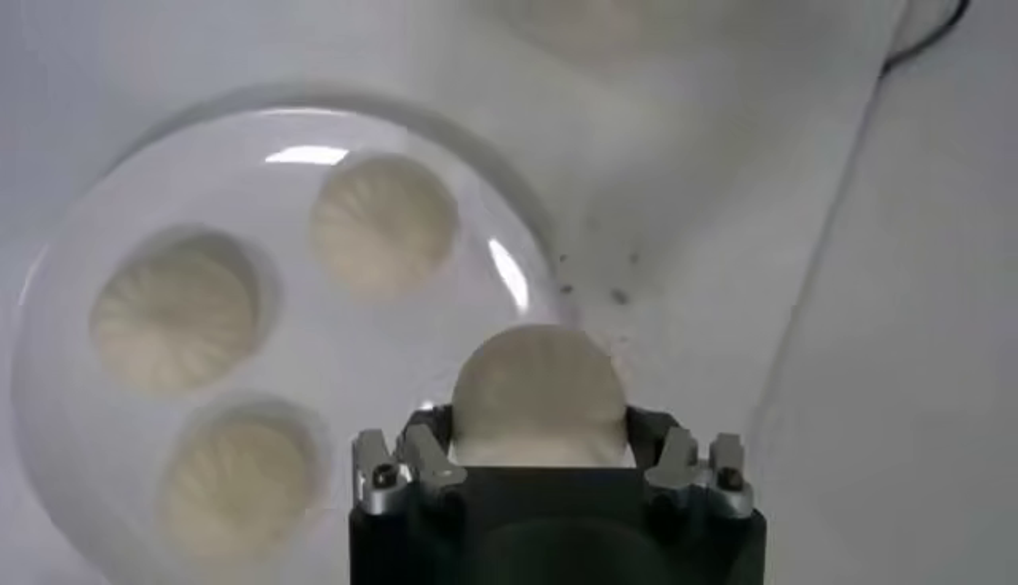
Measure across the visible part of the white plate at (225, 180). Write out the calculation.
Actual span: about 31.3 cm
Edges: (78, 548), (429, 140)
Apparent span = sqrt((429 - 78)^2 + (548 - 140)^2) = 538 px
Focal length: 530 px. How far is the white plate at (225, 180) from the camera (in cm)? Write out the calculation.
Depth = focal length * actual span / apparent span = 530 * 31.3 / 538 = 30.8 cm
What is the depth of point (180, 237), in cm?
30.5
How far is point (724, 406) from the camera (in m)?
0.406
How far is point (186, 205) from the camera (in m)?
0.302
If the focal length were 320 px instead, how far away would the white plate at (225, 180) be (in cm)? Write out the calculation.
Depth = focal length * actual span / apparent span = 320 * 31.3 / 538 = 18.6 cm
